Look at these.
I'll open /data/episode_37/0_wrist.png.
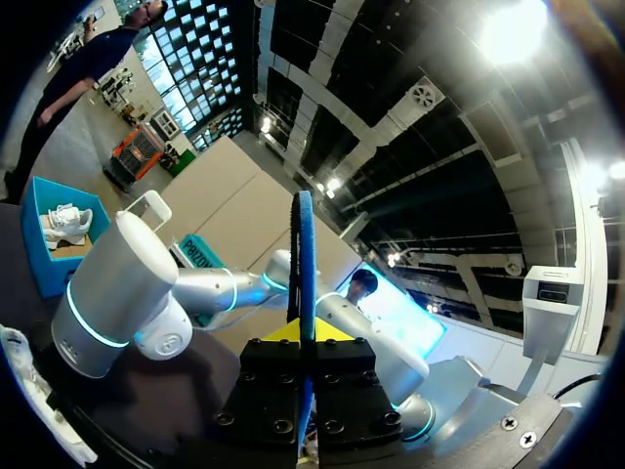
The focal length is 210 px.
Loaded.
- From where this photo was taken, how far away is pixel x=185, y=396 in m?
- The camera is 0.39 m from pixel x=185, y=396.
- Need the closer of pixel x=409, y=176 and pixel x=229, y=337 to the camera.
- Going with pixel x=229, y=337.
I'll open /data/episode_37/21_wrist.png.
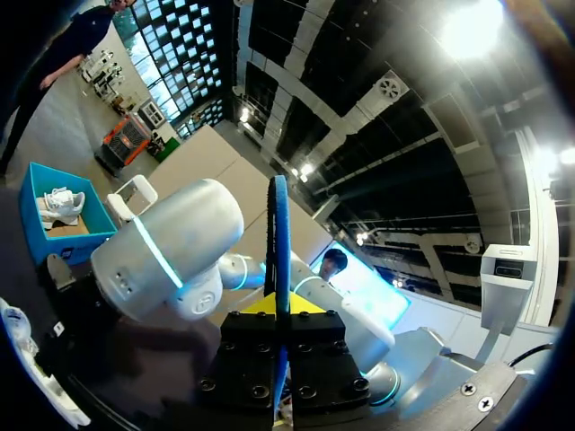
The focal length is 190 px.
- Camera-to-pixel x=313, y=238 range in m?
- Roughly 2.10 m from the viewpoint.
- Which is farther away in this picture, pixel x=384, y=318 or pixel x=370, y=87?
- It would be pixel x=370, y=87.
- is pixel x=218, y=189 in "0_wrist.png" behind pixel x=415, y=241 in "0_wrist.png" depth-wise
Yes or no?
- no
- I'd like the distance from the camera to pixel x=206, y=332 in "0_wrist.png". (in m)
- The depth is 0.84 m.
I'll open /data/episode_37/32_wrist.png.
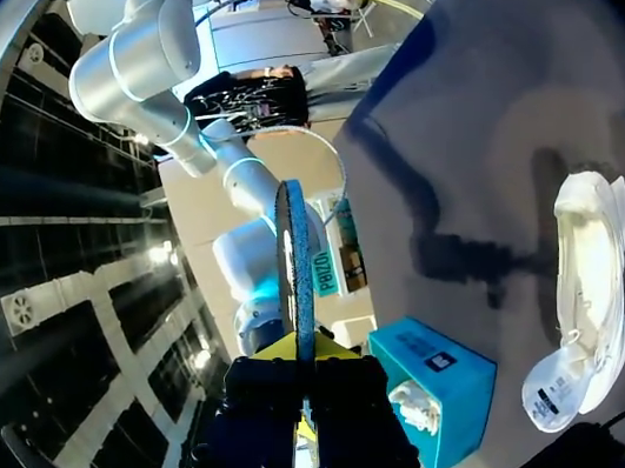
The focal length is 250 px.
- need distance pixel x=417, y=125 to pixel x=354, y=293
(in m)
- I'd say 1.48 m.
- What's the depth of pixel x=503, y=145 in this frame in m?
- 0.26 m from the camera.
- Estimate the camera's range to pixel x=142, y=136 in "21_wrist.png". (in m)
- It's roughly 2.40 m from the lens.
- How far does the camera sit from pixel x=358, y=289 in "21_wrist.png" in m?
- Roughly 1.61 m from the viewpoint.
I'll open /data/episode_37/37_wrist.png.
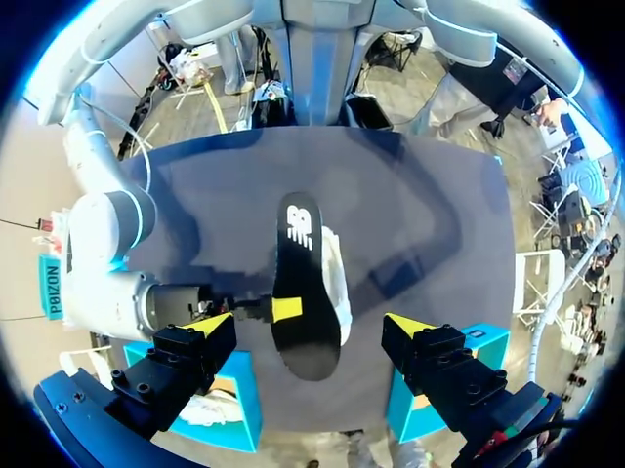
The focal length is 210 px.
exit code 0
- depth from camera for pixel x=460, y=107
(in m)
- 0.68 m, roughly.
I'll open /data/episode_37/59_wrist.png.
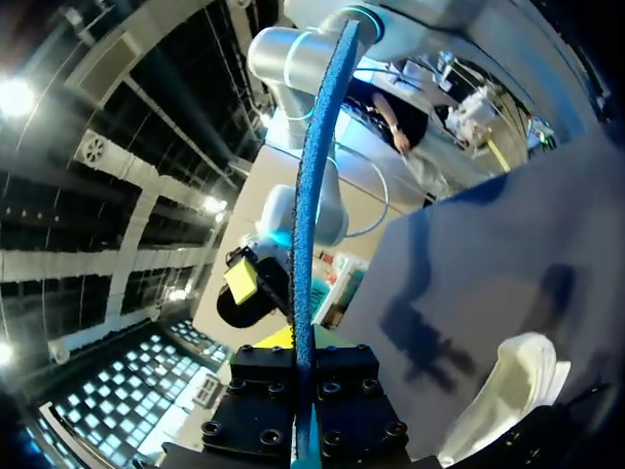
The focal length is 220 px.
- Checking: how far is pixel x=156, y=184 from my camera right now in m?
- Depth: 4.75 m.
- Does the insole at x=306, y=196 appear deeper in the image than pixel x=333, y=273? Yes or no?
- no
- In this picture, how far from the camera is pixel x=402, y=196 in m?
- Depth: 2.22 m.
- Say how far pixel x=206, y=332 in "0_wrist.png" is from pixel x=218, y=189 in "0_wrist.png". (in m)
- ~1.76 m
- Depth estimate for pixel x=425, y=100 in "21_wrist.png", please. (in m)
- Its depth is about 2.84 m.
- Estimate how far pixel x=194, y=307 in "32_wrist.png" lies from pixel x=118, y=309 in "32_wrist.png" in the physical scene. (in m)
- Around 3.16 m, point to point.
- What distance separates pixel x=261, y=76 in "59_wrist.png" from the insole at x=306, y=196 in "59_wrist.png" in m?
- That's roughly 0.39 m.
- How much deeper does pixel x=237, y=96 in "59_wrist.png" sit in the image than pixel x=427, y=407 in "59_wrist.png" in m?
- Just about 5.60 m.
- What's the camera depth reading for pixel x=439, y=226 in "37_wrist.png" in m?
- 0.53 m, roughly.
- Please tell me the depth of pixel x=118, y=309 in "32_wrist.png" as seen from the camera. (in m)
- I'd say 4.26 m.
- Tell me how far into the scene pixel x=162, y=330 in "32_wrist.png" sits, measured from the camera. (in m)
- It's about 5.64 m away.
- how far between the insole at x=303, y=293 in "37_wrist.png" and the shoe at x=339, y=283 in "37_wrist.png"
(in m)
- approx 0.18 m
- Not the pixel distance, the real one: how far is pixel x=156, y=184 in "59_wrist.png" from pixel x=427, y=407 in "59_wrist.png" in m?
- They're about 6.56 m apart.
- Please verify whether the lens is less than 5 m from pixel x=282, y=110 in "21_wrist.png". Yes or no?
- no
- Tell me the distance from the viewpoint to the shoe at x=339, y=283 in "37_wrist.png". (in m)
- About 0.41 m.
